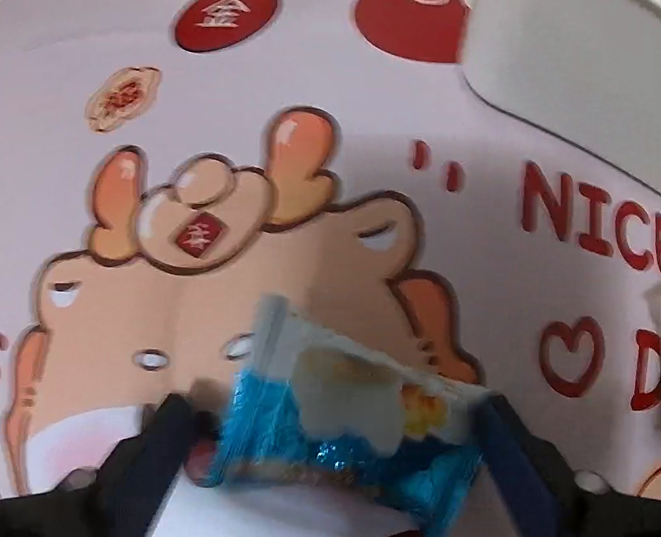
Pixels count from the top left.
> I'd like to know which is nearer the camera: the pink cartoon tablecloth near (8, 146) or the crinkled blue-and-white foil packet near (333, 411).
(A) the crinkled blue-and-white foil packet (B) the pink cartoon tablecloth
(A) the crinkled blue-and-white foil packet
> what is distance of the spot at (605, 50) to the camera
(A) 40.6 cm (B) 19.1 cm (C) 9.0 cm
(C) 9.0 cm
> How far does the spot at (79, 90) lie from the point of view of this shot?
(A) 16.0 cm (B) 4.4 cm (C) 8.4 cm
(A) 16.0 cm
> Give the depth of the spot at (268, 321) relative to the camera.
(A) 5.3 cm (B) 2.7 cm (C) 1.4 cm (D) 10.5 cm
(D) 10.5 cm
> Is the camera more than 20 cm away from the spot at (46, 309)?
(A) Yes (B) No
(B) No
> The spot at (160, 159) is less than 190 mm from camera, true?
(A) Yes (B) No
(A) Yes
